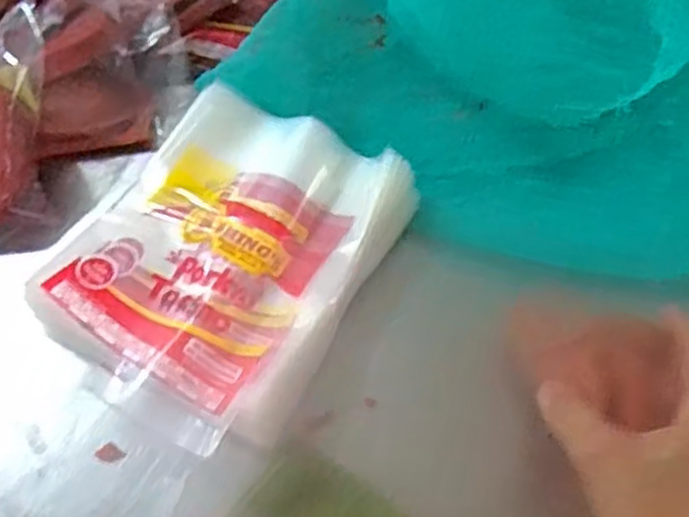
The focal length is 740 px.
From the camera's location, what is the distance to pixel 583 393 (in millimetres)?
345

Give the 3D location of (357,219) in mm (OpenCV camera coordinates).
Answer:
(8, -23, 437)

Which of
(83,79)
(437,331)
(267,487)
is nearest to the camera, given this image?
(267,487)

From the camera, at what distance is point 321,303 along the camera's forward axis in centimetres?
41.2

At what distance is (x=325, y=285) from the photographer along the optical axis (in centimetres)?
41.7

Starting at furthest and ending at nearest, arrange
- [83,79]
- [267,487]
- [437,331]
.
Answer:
[83,79], [437,331], [267,487]

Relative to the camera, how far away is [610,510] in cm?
31.4

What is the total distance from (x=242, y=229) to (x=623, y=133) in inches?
9.38

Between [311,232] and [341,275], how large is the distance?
37 millimetres

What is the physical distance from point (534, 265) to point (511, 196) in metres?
0.046

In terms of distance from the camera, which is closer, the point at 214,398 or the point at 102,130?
the point at 214,398

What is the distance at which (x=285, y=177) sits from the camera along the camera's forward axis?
1.514 feet

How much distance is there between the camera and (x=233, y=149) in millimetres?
473

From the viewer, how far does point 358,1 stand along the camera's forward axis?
46.8cm

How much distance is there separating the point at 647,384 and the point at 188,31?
0.382 m

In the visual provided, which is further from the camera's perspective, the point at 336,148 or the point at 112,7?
the point at 112,7

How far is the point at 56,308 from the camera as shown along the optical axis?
410 millimetres

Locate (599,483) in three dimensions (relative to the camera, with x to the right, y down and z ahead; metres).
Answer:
(0.112, 0.098, 0.318)

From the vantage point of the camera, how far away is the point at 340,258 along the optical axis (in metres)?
0.424

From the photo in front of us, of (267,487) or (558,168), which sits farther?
(558,168)

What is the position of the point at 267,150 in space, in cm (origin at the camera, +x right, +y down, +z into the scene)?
(-4.8, -6.8, 47.1)

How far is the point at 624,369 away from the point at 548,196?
15.0 cm

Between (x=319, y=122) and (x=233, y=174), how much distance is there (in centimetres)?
6.3
